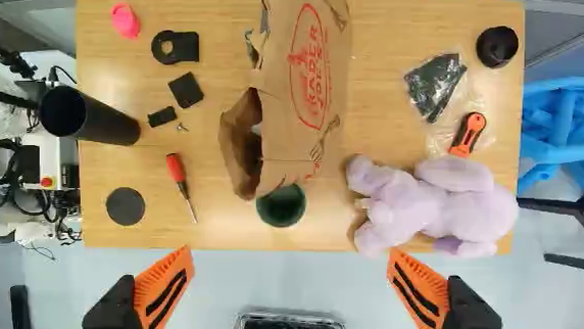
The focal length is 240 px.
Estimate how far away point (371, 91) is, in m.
0.563
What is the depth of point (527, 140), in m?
0.911
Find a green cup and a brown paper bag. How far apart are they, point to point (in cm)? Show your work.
Green cup: pixel (282, 206), depth ≈ 45.5 cm
Brown paper bag: pixel (306, 77), depth ≈ 38.8 cm
Offset across the image ≈ 21.2 cm
Depth offset = 45.5 − 38.8 = 6.7 cm
Straight-line distance = √(offset across the image² + depth offset²) = √(21.2² + 6.7²) = 22.2 cm
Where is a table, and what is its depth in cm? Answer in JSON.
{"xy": [383, 15], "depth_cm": 54.9}
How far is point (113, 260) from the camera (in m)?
1.293
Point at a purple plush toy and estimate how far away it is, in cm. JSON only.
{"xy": [434, 204], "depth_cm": 44.8}
